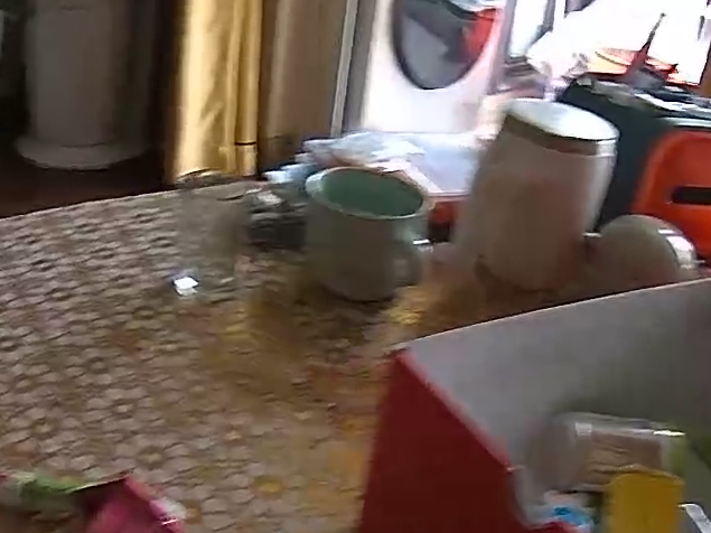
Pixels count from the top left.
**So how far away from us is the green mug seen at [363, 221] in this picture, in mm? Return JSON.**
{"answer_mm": 552}

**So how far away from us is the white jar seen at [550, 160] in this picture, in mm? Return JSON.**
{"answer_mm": 569}

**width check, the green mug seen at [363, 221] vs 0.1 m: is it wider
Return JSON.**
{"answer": false}

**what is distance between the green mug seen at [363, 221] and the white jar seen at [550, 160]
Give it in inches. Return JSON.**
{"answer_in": 5.9}

